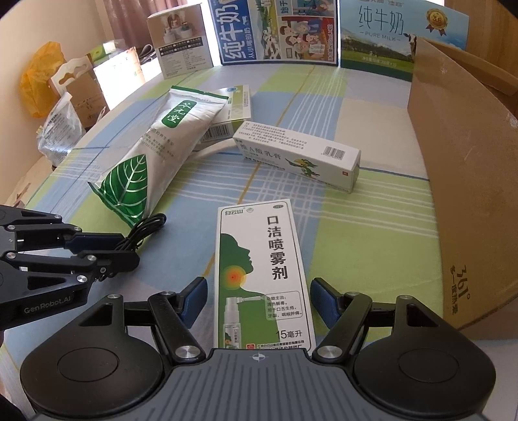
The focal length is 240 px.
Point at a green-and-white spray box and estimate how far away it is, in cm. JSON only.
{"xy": [263, 310], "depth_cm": 11.8}
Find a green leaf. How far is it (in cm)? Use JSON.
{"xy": [123, 190], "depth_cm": 21.8}
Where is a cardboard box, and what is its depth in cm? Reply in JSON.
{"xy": [177, 29], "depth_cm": 40.5}
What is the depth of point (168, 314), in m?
0.076
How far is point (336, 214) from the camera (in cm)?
20.3
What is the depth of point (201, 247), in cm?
19.9
